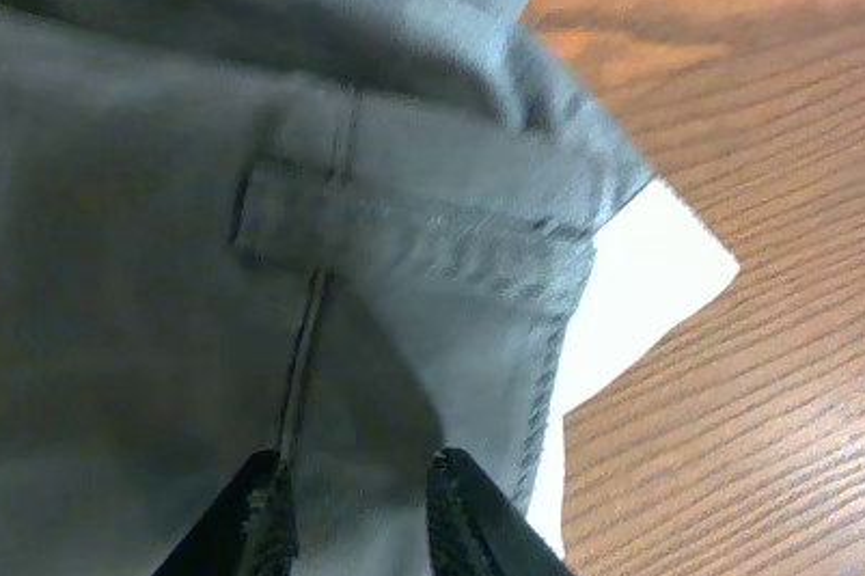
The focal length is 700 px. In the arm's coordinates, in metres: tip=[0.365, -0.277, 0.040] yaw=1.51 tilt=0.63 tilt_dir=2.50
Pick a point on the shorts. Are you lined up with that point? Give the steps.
Shorts: at (55, 240)
Spot straight below the gripper: (315, 458)
Error right in the picture ≈ -0.039 m
Error up in the picture ≈ 0.034 m
Picture right, in the arm's axes = (cos(yaw), sin(yaw)) = (cos(1.51), sin(1.51)) = (0.061, 0.998)
Picture up, in the arm's axes = (-sin(yaw), cos(yaw)) = (-0.998, 0.061)
Move = error right × picture right + error up × picture up = -0.039 × (0.061, 0.998) + 0.034 × (-0.998, 0.061) = (-0.036, -0.037) m
Goal = tip + move = (0.365, -0.277) + (-0.036, -0.037) = (0.329, -0.314) m
Distance to move = √((-0.036)² + (-0.037)²) = 0.052 m
Lined up (within 0.02 m)? 0.052 ≥ 0.02, so no
